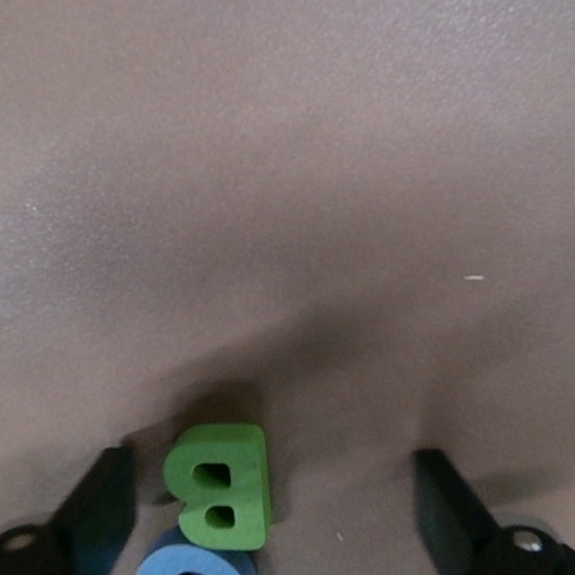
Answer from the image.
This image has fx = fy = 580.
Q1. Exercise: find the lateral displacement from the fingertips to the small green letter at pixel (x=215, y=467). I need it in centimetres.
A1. left: 1.4 centimetres

